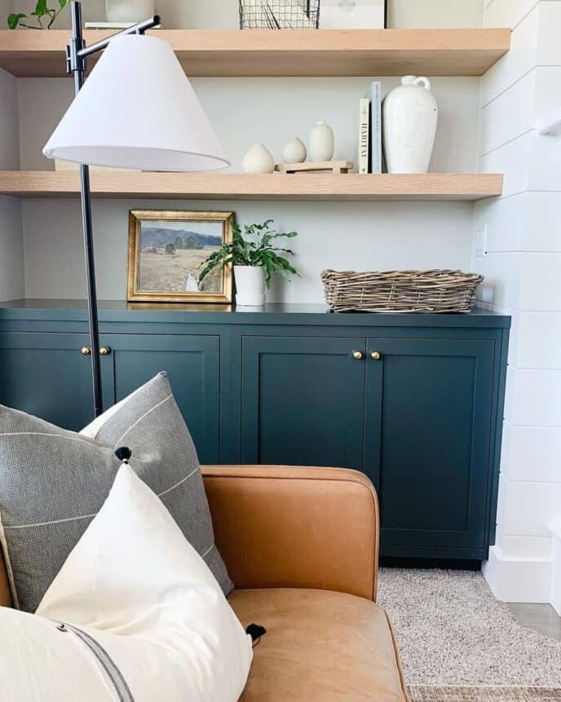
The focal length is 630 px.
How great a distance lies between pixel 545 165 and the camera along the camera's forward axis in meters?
1.93

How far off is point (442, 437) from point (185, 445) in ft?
4.12

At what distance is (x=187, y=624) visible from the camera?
828 millimetres

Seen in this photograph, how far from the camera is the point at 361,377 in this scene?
2.16 metres

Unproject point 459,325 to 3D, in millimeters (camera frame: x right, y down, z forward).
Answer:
(594, -84, 2090)

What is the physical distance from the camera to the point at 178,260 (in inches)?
98.5

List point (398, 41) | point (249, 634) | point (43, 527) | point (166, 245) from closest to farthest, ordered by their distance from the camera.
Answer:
point (43, 527) → point (249, 634) → point (398, 41) → point (166, 245)

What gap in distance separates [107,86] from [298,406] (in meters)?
1.36

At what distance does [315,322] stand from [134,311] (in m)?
0.62

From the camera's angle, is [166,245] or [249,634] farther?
[166,245]

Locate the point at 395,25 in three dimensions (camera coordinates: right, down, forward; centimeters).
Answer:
(44, -124, 237)

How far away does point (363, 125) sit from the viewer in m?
2.24

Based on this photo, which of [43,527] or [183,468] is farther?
[183,468]

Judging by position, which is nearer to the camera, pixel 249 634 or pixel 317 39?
pixel 249 634

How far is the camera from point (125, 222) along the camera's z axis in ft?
8.38

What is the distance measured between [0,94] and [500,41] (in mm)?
1806

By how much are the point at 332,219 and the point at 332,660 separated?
1.82m

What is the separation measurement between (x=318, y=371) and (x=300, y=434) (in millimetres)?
231

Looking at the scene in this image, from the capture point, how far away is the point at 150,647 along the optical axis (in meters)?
0.77

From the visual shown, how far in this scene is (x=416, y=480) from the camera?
2.21 metres

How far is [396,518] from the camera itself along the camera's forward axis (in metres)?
2.23

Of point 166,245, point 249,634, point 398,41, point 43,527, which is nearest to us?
point 43,527

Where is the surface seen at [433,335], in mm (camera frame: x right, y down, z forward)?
(513, -53, 2115)
